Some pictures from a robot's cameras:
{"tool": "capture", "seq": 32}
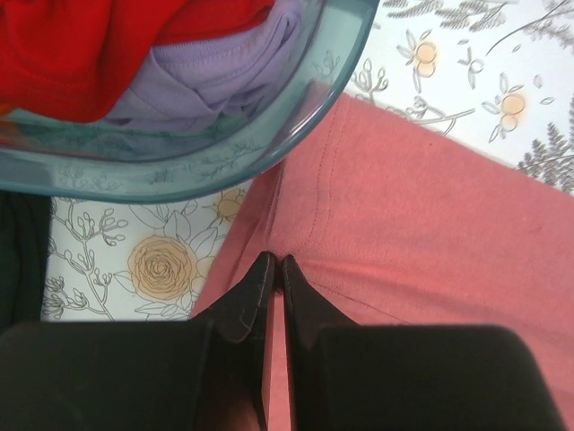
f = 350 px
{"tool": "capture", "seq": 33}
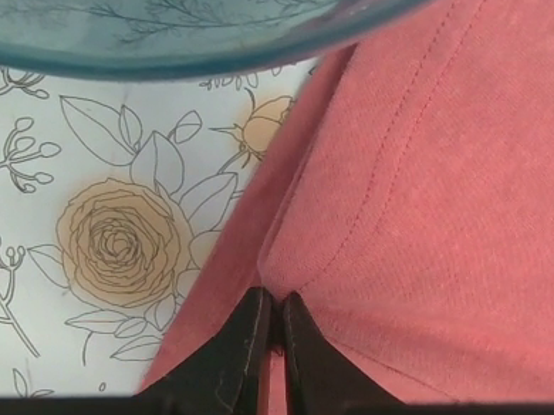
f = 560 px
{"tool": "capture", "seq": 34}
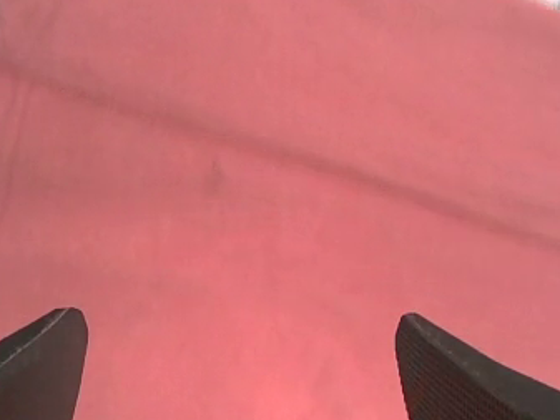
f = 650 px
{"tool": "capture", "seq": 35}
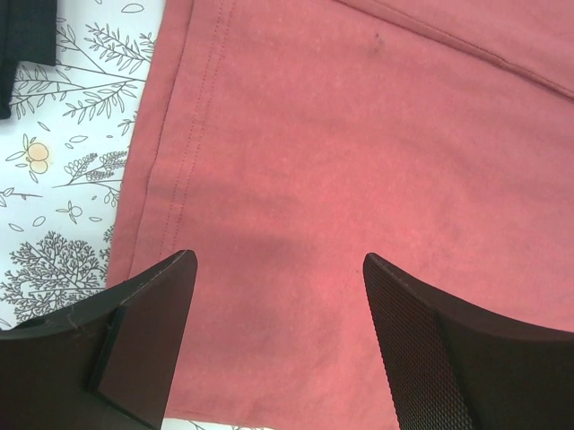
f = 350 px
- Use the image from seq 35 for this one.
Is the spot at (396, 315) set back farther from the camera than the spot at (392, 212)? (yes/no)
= No
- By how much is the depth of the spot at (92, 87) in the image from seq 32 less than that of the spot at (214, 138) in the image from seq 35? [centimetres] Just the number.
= 7.5
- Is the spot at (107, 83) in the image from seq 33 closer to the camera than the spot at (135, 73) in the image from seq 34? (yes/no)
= Yes
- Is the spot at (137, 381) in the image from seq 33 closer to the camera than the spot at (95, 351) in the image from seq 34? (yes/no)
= Yes
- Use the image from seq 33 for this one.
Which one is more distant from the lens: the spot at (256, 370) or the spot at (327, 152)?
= spot at (327, 152)
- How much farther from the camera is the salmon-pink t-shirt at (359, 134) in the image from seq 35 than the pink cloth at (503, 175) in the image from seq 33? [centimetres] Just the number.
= 7.0
